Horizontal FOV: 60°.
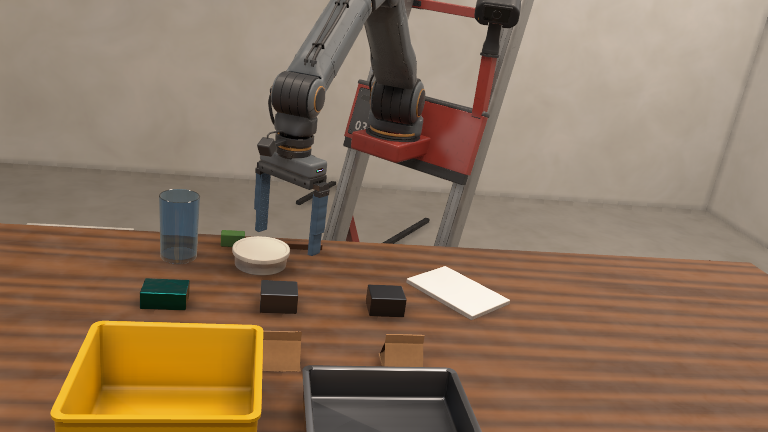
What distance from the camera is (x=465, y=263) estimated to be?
4.477ft

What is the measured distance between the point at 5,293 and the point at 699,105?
4.591 m

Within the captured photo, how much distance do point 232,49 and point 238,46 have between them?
4.0 centimetres

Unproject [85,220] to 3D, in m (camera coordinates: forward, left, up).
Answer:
(3.422, 1.527, -0.023)

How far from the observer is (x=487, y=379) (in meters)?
0.988

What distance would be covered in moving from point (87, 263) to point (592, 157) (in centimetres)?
400.9

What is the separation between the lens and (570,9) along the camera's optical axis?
421.7 cm

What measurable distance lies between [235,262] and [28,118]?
132.71 inches

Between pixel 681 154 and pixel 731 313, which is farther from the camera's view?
pixel 681 154

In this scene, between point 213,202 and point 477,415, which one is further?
point 213,202

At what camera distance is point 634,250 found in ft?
13.104

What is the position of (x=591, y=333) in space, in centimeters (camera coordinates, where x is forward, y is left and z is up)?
(115.7, -35.9, -20.3)

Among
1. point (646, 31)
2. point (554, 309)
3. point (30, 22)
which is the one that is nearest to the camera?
point (554, 309)

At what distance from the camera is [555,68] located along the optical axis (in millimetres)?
4347

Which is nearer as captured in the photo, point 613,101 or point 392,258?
point 392,258

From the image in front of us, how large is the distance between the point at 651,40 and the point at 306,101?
12.656 ft

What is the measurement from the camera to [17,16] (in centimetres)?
375.5

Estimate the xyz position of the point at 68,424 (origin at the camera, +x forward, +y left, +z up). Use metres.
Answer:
(0.663, 0.312, -0.206)

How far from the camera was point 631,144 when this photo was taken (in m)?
4.637

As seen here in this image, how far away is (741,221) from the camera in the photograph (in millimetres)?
4561

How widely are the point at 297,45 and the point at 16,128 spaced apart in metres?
1.740

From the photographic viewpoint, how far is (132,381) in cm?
85.4

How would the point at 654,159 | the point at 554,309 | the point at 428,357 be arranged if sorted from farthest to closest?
the point at 654,159, the point at 554,309, the point at 428,357
